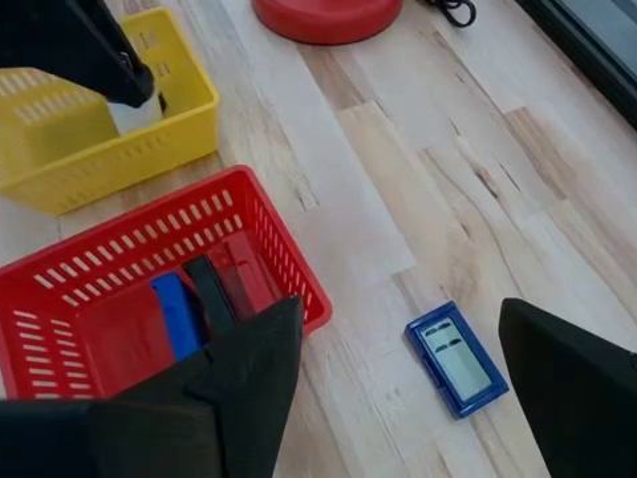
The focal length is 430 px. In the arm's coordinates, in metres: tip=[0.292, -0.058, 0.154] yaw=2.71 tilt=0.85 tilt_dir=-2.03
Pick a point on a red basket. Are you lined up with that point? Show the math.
Red basket: at (72, 303)
Going straight down, the gripper lands at: (369, 407)
Offset right in the image ≈ -0.185 m
Offset up in the image ≈ 0.056 m
Image right, in the arm's axes = (cos(yaw), sin(yaw)) = (cos(2.71), sin(2.71)) = (-0.908, 0.418)
Image up, in the arm's axes = (-sin(yaw), cos(yaw)) = (-0.418, -0.908)
Move = offset right × image right + offset up × image up = -0.185 × (-0.908, 0.418) + 0.056 × (-0.418, -0.908) = (0.145, -0.128) m
Target = tip + move = (0.292, -0.058) + (0.145, -0.128) = (0.437, -0.186) m
Distance to move = √(0.145² + (-0.128)²) = 0.193 m
Lined up (within 0.02 m)? 0.193 ≥ 0.02, so no
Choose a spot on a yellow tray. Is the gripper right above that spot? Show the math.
Yellow tray: at (7, 108)
Going straight down, the gripper lands at: (369, 407)
Offset right in the image ≈ -0.267 m
Offset up in the image ≈ 0.196 m
Image right, in the arm's axes = (cos(yaw), sin(yaw)) = (cos(2.71), sin(2.71)) = (-0.908, 0.418)
Image up, in the arm's axes = (-sin(yaw), cos(yaw)) = (-0.418, -0.908)
Move = offset right × image right + offset up × image up = -0.267 × (-0.908, 0.418) + 0.196 × (-0.418, -0.908) = (0.161, -0.290) m
Target = tip + move = (0.292, -0.058) + (0.161, -0.290) = (0.453, -0.348) m
Distance to move = √(0.161² + (-0.290)²) = 0.332 m
Lined up (within 0.02 m)? 0.332 ≥ 0.02, so no
